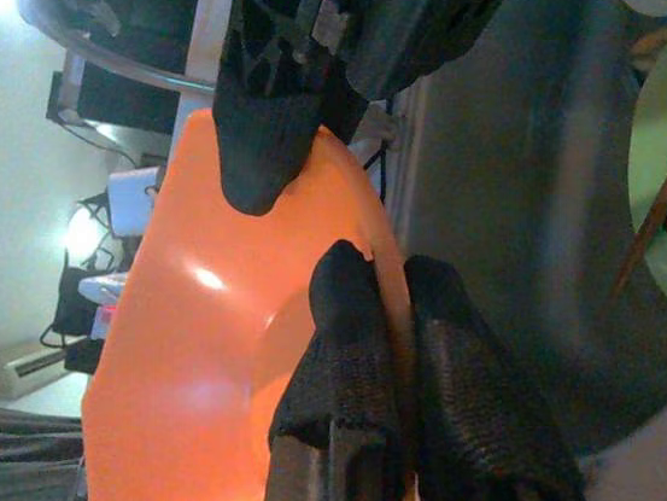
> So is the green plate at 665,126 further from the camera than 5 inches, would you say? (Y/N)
Y
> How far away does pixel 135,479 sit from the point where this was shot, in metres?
0.209 metres
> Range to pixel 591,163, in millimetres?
429 millimetres
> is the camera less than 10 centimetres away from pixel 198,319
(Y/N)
N
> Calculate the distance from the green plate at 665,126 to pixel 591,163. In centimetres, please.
9.3 centimetres
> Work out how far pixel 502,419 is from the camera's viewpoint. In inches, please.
2.3 inches
